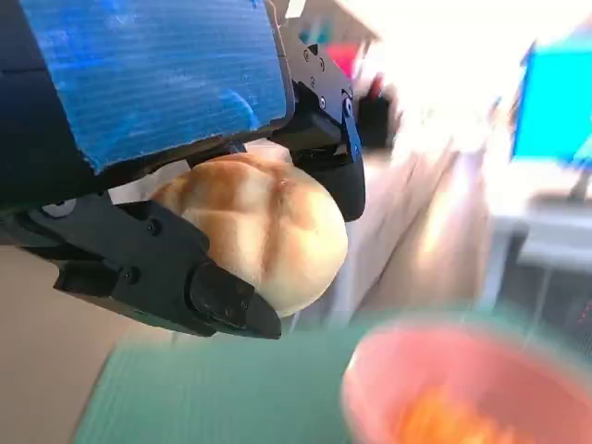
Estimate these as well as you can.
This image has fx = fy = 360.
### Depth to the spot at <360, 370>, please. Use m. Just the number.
0.309

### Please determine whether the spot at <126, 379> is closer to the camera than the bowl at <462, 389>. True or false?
false

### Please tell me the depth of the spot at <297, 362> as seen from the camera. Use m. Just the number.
0.434

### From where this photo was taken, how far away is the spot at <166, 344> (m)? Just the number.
0.457

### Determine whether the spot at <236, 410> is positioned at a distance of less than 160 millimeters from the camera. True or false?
false

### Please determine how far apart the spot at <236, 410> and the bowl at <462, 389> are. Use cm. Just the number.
21.8

